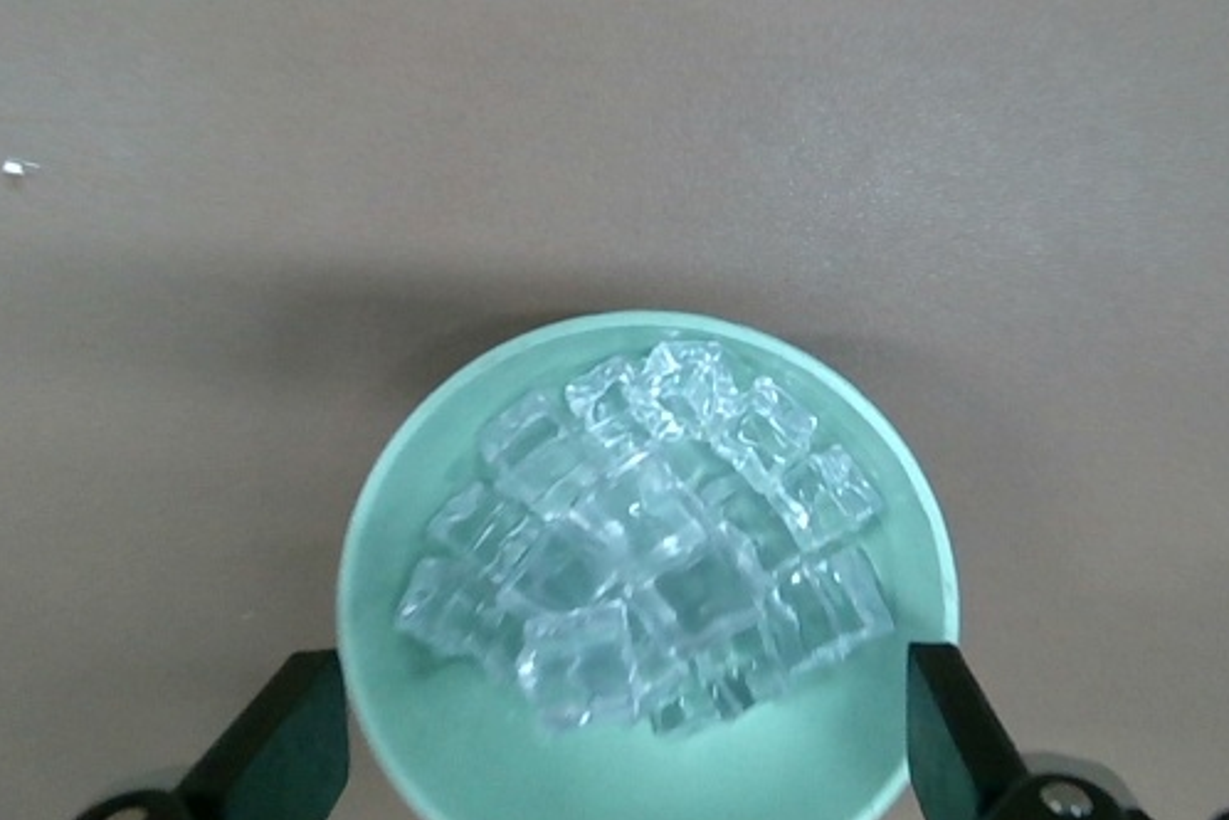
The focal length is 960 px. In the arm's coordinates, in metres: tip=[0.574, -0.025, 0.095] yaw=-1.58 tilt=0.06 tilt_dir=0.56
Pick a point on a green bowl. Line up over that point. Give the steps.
Green bowl: pixel (714, 818)
Where the gripper would land: (651, 546)
Offset right in the picture ≈ 0.015 m
Offset up in the picture ≈ -0.064 m
Picture right, in the arm's axes = (cos(yaw), sin(yaw)) = (cos(-1.58), sin(-1.58)) = (-0.009, -1.000)
Picture up, in the arm's axes = (-sin(yaw), cos(yaw)) = (1.000, -0.009)
Move = offset right × picture right + offset up × picture up = 0.015 × (-0.009, -1.000) + (-0.064) × (1.000, -0.009) = (-0.064, -0.014) m
New position = tip + move = (0.574, -0.025) + (-0.064, -0.014) = (0.510, -0.039) m
Length of the move = √((-0.064)² + (-0.014)²) = 0.066 m
Lined up to begin with (within 0.02 m)? 0.066 ≥ 0.02, so no
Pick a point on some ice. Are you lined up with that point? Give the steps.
Ice: pixel (763, 443)
Where the gripper would land: (651, 546)
Offset right in the picture ≈ 0.027 m
Offset up in the picture ≈ 0.025 m
Picture right, in the arm's axes = (cos(yaw), sin(yaw)) = (cos(-1.58), sin(-1.58)) = (-0.009, -1.000)
Picture up, in the arm's axes = (-sin(yaw), cos(yaw)) = (1.000, -0.009)
Move = offset right × picture right + offset up × picture up = 0.027 × (-0.009, -1.000) + 0.025 × (1.000, -0.009) = (0.025, -0.027) m
New position = tip + move = (0.574, -0.025) + (0.025, -0.027) = (0.599, -0.052) m
Length of the move = √(0.025² + (-0.027)²) = 0.037 m
Lined up (within 0.02 m)? 0.037 ≥ 0.02, so no
